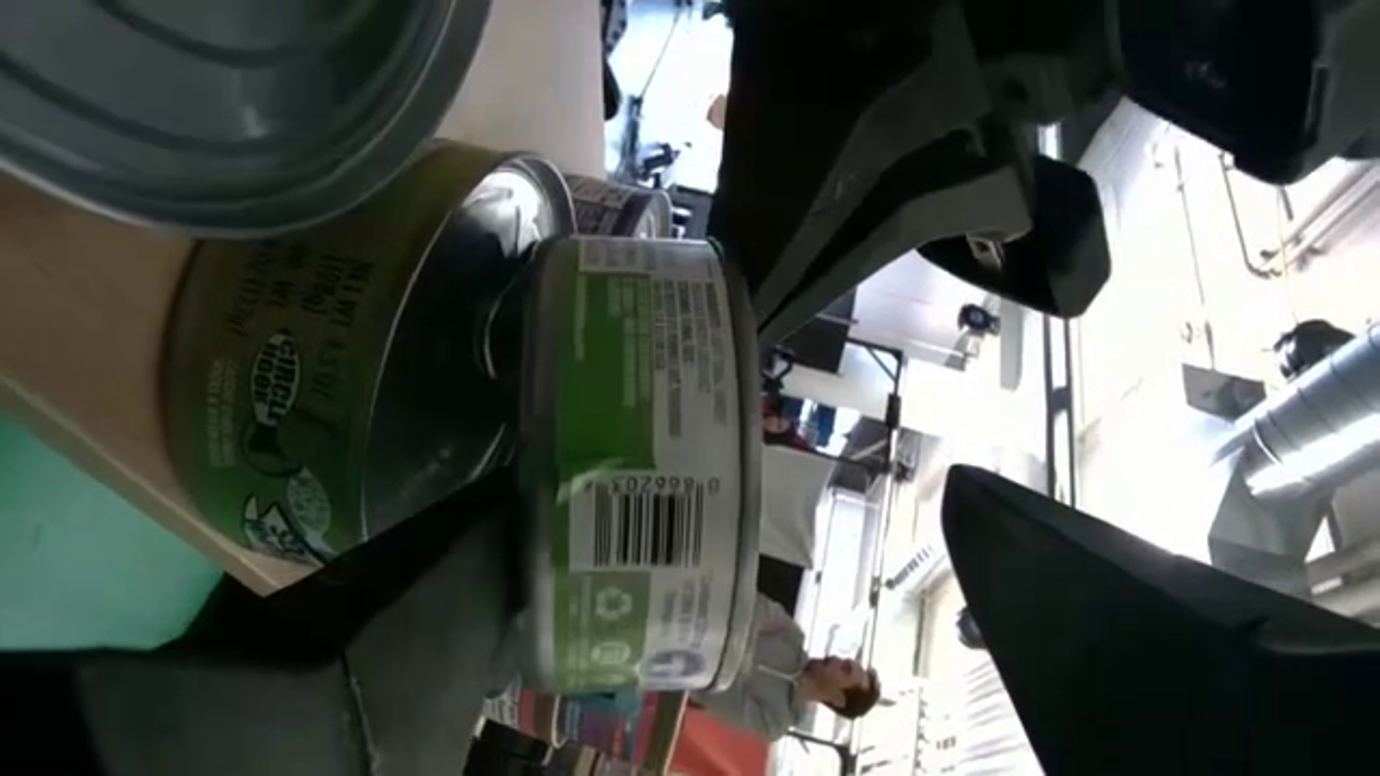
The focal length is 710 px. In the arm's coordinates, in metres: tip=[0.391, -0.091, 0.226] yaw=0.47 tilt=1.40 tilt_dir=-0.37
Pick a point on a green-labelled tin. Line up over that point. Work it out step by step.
Green-labelled tin: at (637, 466)
Where the gripper would land: (441, 425)
Gap right in the picture ≈ -0.004 m
Gap up in the picture ≈ 0.019 m (measured in the arm's xy plane; from this camera angle, the point appears below the landing spot)
Picture right, in the arm's axes = (cos(yaw), sin(yaw)) = (cos(0.47), sin(0.47)) = (0.892, 0.453)
Picture up, in the arm's axes = (-sin(yaw), cos(yaw)) = (-0.453, 0.892)
Move = gap right · picture right + gap up · picture up = -0.004 · (0.892, 0.453) + 0.019 · (-0.453, 0.892) = (-0.012, 0.015) m
Target = tip + move = (0.391, -0.091) + (-0.012, 0.015) = (0.379, -0.076) m
Length of the move = √((-0.012)² + 0.015²) = 0.019 m
Lined up before the move (within 0.02 m)? 0.019 < 0.02, so yes
